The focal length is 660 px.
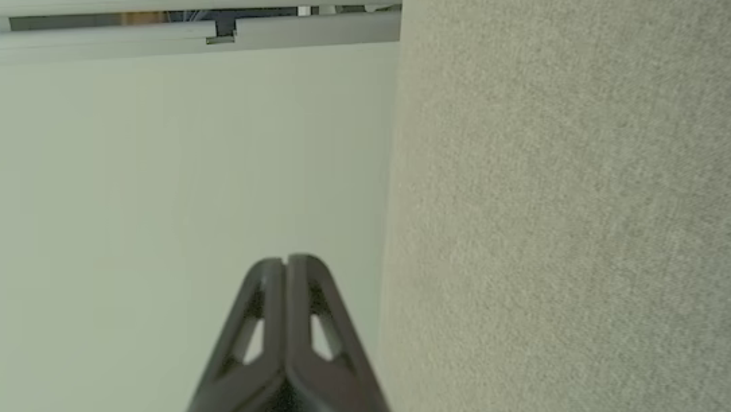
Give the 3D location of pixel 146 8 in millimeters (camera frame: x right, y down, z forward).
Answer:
(-260, -235, 761)

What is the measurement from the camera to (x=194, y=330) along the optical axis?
99.2cm

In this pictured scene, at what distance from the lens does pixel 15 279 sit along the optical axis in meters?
0.877

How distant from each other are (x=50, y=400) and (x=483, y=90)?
37.24 inches

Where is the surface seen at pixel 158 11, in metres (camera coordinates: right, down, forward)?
(-0.246, -0.232, 0.766)

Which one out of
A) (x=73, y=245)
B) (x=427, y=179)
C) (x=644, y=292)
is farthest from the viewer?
(x=73, y=245)

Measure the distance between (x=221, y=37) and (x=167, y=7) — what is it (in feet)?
0.240

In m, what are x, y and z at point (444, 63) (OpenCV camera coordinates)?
(0.040, -0.074, 0.359)

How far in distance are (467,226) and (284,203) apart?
61.2 centimetres

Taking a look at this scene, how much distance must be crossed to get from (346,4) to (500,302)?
0.600 metres

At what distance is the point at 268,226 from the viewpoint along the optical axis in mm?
939

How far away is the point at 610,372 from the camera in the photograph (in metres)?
0.235

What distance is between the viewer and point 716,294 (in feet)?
0.623

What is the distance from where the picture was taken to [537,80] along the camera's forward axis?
265 millimetres

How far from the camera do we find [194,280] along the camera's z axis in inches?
37.44

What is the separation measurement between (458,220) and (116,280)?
2.314 ft

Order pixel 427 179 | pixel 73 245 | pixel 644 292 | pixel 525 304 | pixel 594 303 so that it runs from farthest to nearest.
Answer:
pixel 73 245
pixel 427 179
pixel 525 304
pixel 594 303
pixel 644 292

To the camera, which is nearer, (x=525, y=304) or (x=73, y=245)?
(x=525, y=304)

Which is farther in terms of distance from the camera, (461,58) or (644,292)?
(461,58)

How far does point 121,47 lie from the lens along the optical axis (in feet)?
2.526

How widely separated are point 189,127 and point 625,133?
70.0 cm

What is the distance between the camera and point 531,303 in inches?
11.09

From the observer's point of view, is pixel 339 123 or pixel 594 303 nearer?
pixel 594 303
